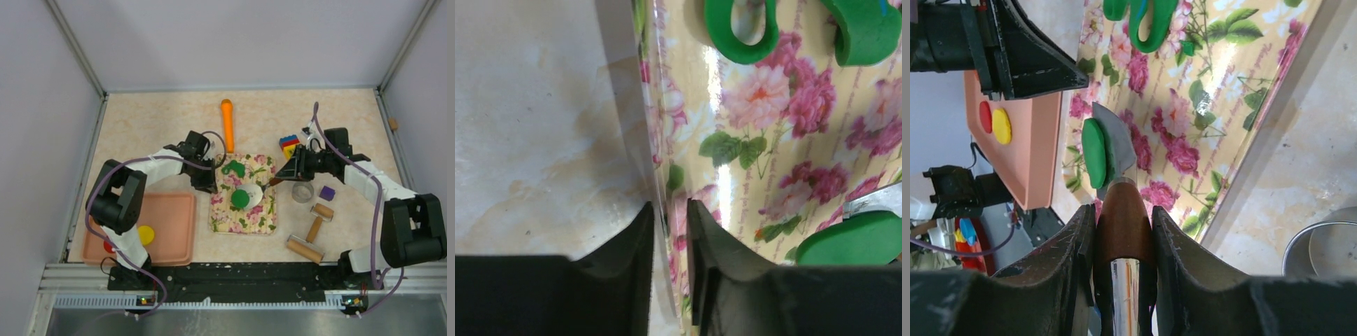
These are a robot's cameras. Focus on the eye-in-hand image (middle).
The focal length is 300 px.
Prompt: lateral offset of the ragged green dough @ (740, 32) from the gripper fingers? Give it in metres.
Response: right 0.024 metres

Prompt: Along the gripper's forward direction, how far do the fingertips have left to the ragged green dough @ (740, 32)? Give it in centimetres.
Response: about 2.9 centimetres

